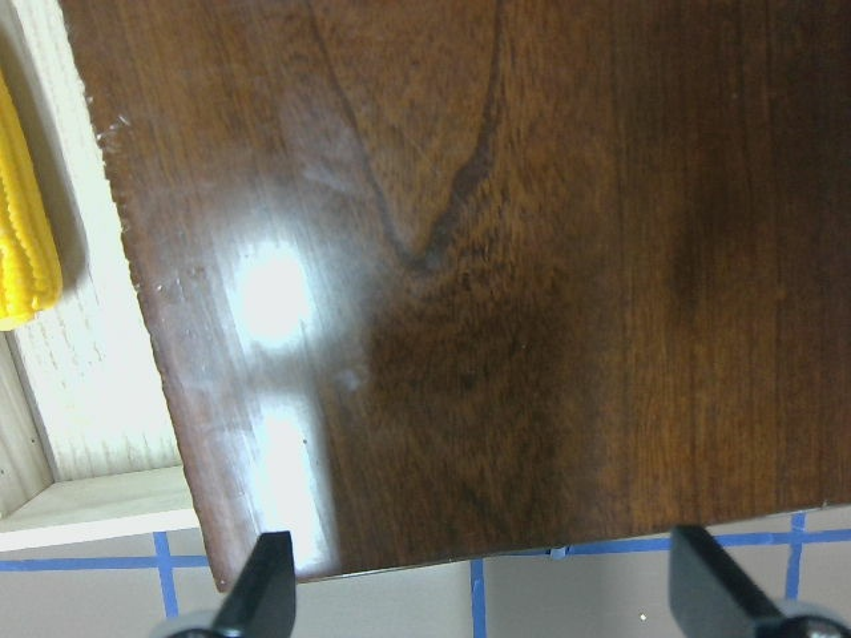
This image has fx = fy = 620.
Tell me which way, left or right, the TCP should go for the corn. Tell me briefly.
Easy: left.
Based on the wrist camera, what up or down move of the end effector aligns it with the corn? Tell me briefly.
Offset is 0.064 m up.
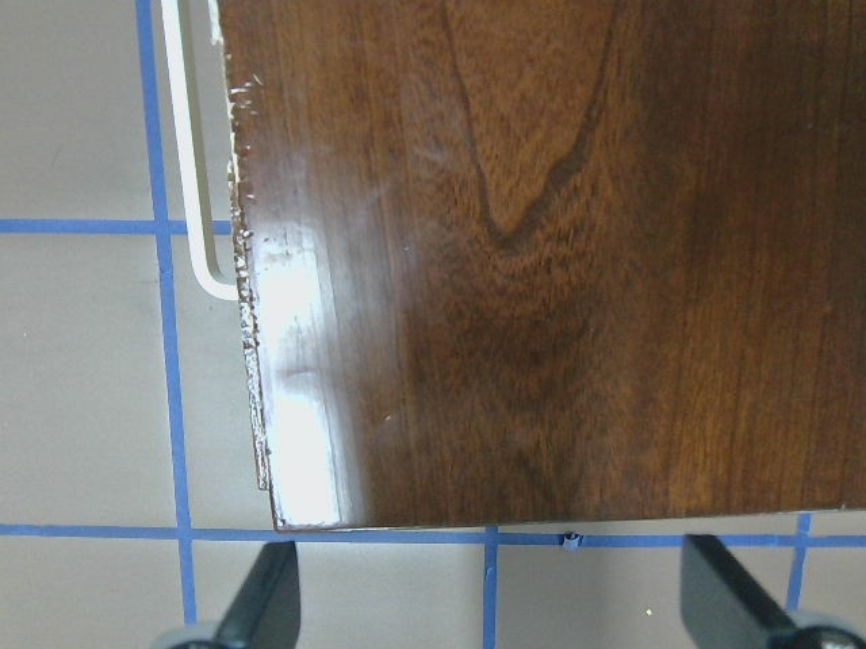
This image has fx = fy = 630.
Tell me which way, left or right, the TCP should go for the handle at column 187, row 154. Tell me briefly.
Easy: left.
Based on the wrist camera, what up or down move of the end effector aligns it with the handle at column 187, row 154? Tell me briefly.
Offset is 0.121 m up.
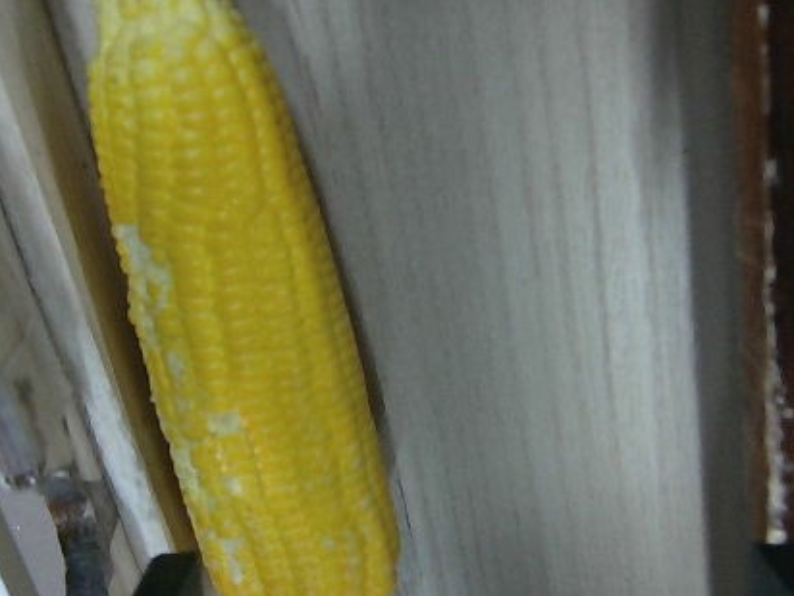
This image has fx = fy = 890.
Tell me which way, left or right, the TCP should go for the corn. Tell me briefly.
Easy: left.
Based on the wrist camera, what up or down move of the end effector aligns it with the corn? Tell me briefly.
Offset is 0.042 m up.
